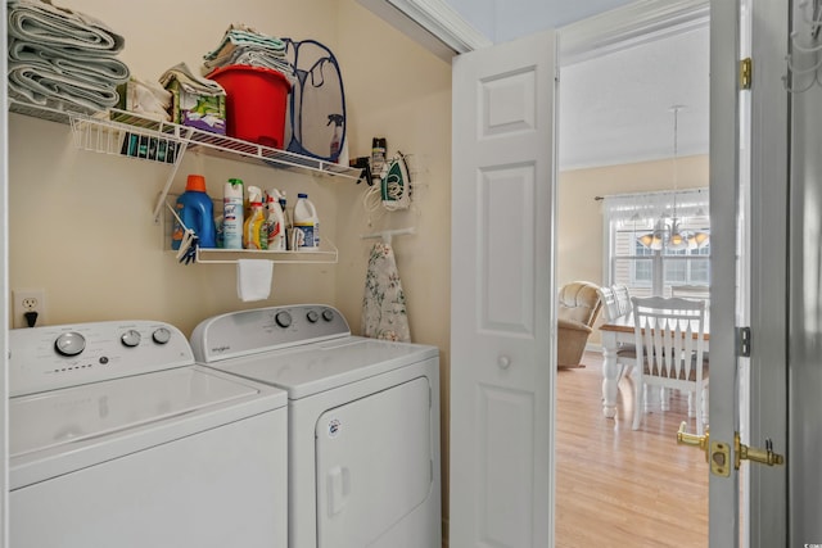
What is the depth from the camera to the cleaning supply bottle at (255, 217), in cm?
168.4
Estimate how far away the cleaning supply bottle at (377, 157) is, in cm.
201.0
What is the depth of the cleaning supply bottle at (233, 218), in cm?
162.0
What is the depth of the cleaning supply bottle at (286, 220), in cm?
182.2
